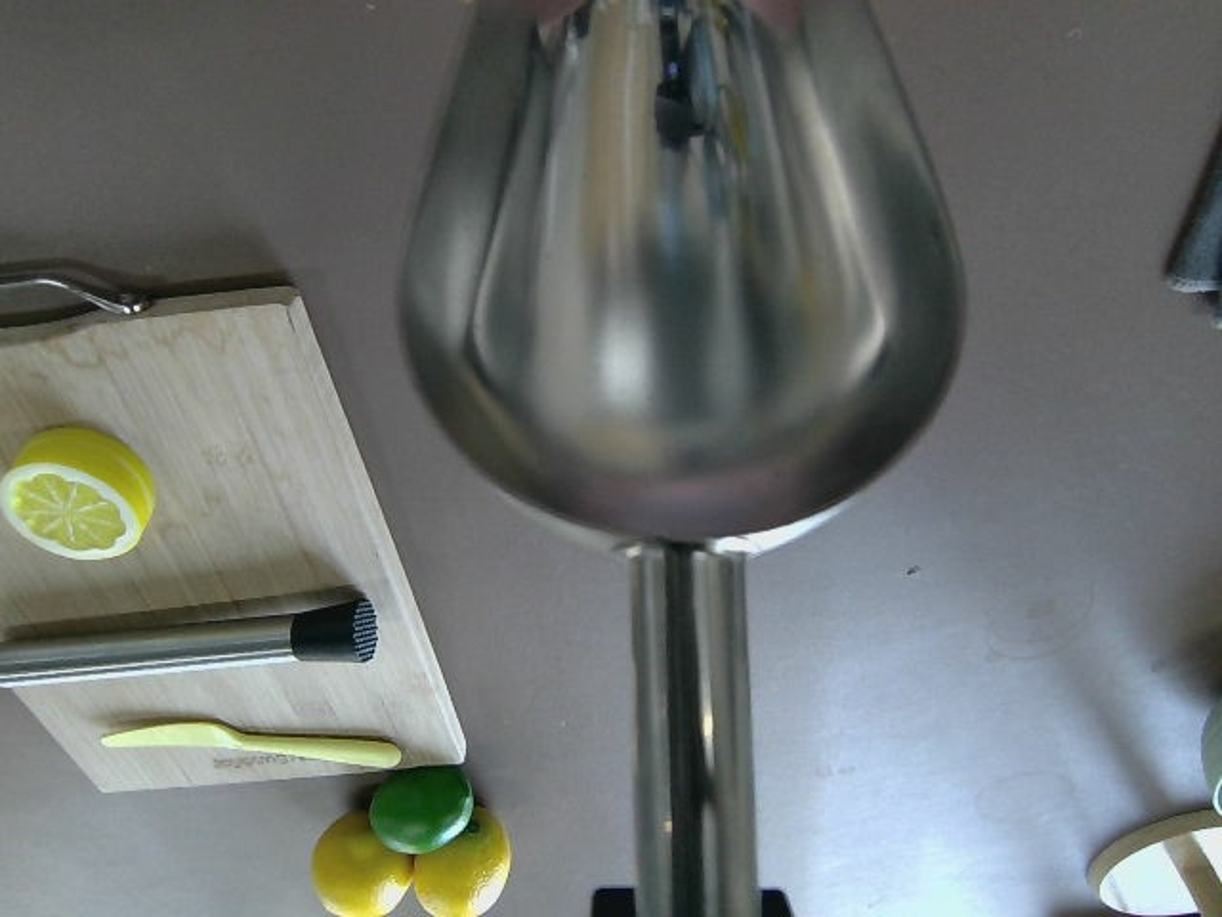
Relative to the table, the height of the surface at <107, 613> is 1.8 centimeters.
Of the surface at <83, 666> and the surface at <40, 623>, the surface at <83, 666> is higher.
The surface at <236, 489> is 1.7 centimeters above the table.
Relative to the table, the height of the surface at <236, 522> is 1.7 centimeters.
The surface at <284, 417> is 1.7 centimeters above the table.
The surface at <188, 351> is 1.7 centimeters above the table.
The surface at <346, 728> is 1.7 centimeters above the table.
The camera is 33.0 centimeters above the table.
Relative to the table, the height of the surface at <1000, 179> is 0.0 centimeters.
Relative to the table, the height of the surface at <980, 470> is 0.0 centimeters.
